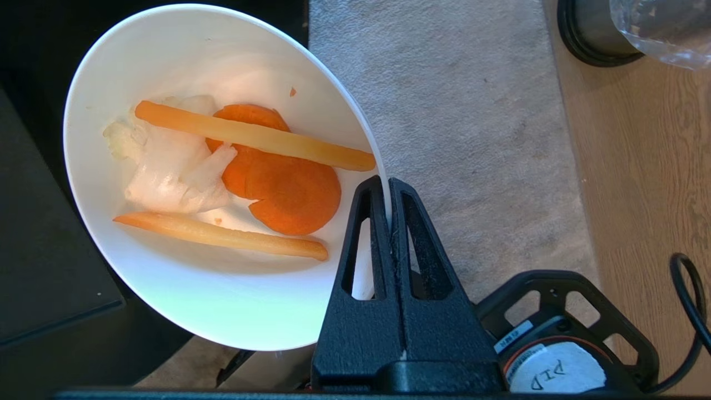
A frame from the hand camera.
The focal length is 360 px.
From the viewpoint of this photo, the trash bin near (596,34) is 68.3cm away.
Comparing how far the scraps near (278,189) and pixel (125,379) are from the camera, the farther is pixel (125,379).
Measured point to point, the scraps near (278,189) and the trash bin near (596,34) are 79.5cm apart.
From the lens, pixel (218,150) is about 14.5cm away.
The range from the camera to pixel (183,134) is 14.0cm.
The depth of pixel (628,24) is 50.3cm.
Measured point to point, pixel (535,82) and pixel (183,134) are 80.8cm apart.
